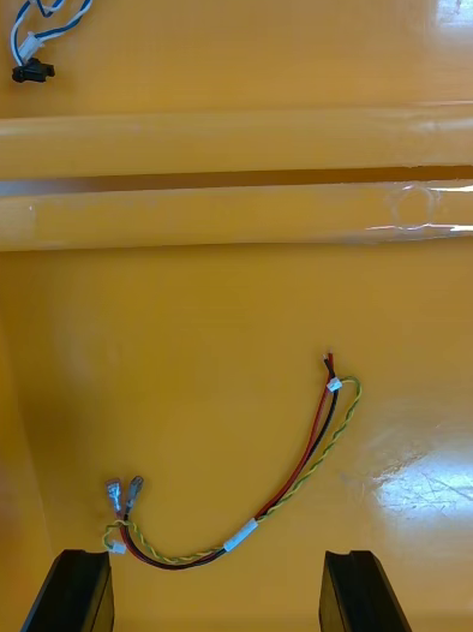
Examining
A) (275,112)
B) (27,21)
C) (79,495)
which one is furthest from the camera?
(79,495)

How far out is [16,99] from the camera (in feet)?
0.58

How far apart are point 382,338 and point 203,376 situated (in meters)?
0.08

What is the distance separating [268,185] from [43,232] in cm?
6.3

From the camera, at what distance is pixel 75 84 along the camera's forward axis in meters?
0.18

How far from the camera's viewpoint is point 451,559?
0.846 ft

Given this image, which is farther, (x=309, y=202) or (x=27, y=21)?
(x=27, y=21)

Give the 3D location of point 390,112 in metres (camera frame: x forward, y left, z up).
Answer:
(0.126, -0.040, 0.053)

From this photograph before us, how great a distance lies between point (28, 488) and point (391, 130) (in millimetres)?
223

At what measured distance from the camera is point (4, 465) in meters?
0.21

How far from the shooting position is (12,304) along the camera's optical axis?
0.20 m

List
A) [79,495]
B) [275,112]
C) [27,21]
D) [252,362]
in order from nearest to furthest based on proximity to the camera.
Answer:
[275,112]
[27,21]
[252,362]
[79,495]

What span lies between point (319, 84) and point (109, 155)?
0.10 meters

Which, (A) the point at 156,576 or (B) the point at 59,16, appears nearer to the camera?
(B) the point at 59,16

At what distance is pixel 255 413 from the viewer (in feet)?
0.74

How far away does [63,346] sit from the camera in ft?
0.69

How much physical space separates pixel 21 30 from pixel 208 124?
10.0 centimetres

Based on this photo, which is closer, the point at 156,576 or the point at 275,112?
the point at 275,112

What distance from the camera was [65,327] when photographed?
208mm

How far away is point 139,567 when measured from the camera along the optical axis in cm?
25.4

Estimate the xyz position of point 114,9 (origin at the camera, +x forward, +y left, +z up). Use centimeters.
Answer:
(17.0, 4.3, 10.9)

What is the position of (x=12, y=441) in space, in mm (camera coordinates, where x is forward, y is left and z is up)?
(217, 106, -59)

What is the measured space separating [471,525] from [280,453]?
0.11 meters
